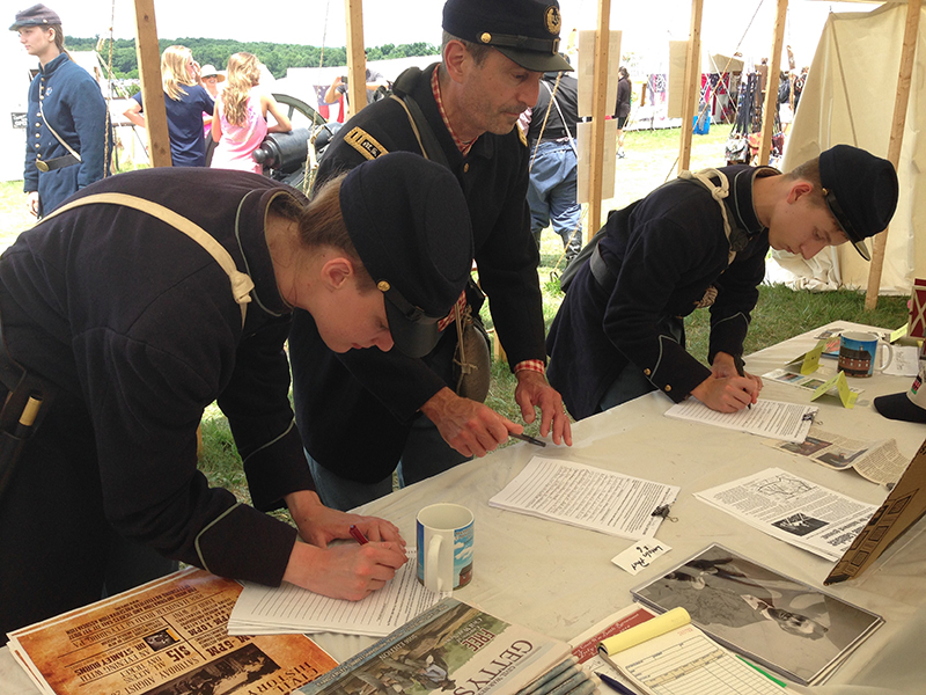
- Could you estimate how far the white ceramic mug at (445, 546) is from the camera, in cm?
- 115.3 cm
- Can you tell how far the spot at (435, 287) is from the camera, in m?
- 1.067 m
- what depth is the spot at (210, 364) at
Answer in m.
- 1.049 m
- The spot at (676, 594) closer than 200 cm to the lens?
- yes
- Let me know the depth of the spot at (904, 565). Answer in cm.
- 123.5 cm
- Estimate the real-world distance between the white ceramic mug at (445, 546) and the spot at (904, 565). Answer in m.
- 0.558 m
